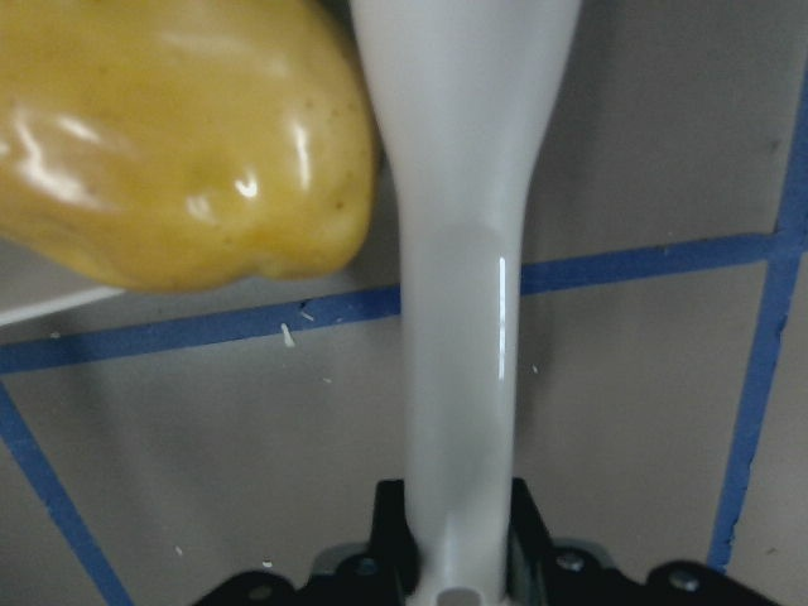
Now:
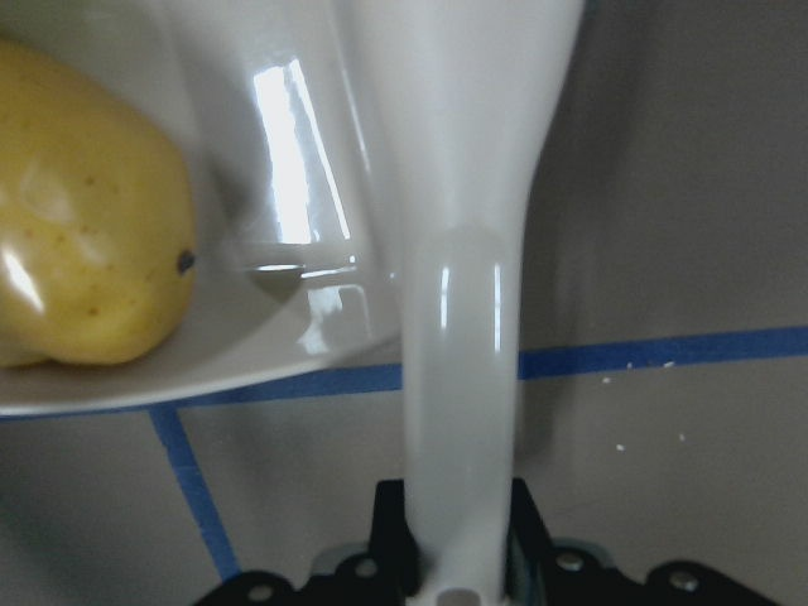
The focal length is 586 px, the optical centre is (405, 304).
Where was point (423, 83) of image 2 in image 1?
moved
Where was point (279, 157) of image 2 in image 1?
hidden
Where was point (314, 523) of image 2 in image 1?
[176, 491]
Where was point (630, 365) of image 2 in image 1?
hidden
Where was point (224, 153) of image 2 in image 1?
hidden
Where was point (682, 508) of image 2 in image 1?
[551, 439]
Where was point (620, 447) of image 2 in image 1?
hidden
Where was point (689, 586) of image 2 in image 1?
on the gripper
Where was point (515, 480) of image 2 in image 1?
on the gripper
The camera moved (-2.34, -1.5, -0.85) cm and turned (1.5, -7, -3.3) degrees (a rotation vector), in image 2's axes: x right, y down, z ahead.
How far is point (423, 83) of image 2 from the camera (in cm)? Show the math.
Same point in image 1: it moved, so can't triangulate
Depth by eye: about 10.2 cm
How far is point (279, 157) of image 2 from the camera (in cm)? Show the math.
Same point in image 1: hidden, so can't triangulate
Depth by eye: about 14.7 cm
